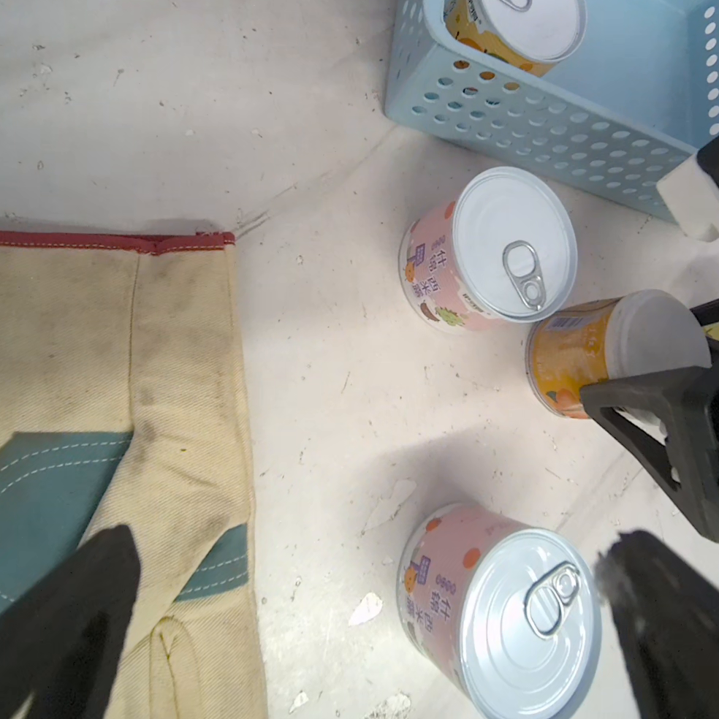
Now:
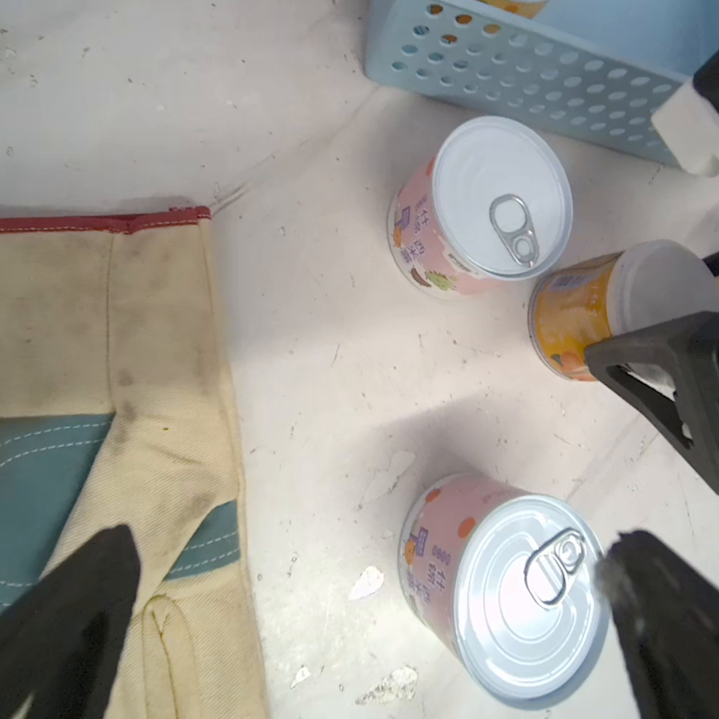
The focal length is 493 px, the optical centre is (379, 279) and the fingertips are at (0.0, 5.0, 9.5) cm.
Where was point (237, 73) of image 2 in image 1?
[263, 104]
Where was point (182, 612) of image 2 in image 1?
[189, 634]
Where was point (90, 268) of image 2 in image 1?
[116, 287]
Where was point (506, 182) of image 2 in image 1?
[518, 229]
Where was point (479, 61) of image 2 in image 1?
[495, 113]
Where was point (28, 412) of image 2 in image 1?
[47, 427]
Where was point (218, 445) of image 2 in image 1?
[233, 468]
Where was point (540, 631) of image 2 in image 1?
[537, 660]
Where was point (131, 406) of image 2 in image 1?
[151, 426]
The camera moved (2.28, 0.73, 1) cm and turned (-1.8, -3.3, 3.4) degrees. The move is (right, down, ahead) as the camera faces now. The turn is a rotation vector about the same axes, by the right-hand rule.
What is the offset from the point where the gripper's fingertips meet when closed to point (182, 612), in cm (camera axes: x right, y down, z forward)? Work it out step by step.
In image 1: (189, 634)
Lens distortion: small
Corrected for the turn = (189, 634) rotated by (1.8, 3.3, -3.4) degrees = (245, 614)
Parallax in x = 245 − 182 = 63 px
Pixels from centre = 245 − 379 = -134 px
Depth = (focal length × move right − pixels from centre × move ahead) ÷ parallax = (493 × 2.28 − (-134) × 1) ÷ 63 = (1124.04 − (-134)) ÷ 63 = 1258.04 ÷ 63 = 20.0 cm
Right of the camera ≈ -8.0 cm
Down from the camera ≈ 12.6 cm
Offset = (right, down, depth) − fingertips = (-8.0, 12.6, 20.0) − (0.0, 5.0, 9.5) = (-8.0, 7.6, 10.5) cm
Would closing now pinch that exact spot? no
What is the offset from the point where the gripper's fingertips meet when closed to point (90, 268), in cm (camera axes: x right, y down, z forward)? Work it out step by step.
In image 1: (116, 287)
Lens distortion: small
Corrected for the turn = (116, 287) rotated by (1.8, 3.3, -3.4) degrees = (152, 286)
Parallax in x = 152 − 90 = 62 px
Pixels from centre = 152 − 379 = -227 px
Depth = (focal length × move right − pixels from centre × move ahead) ÷ parallax = (493 × 2.28 − (-227) × 1) ÷ 62 = (1124.04 − (-227)) ÷ 62 = 1351.04 ÷ 62 = 21.8 cm
Right of the camera = (x − centre x) × depth ÷ focal length = (90 − 379) × 21.8 ÷ 493 = -12.8 cm
Down from the camera = (y − centre y) × depth ÷ focal length = (268 − 279) × 21.8 ÷ 493 = -0.5 cm
Offset = (right, down, depth) − fingertips = (-12.8, -0.5, 21.8) − (0.0, 5.0, 9.5) = (-12.8, -5.5, 12.3) cm
Would closing now pinch that exact spot? no
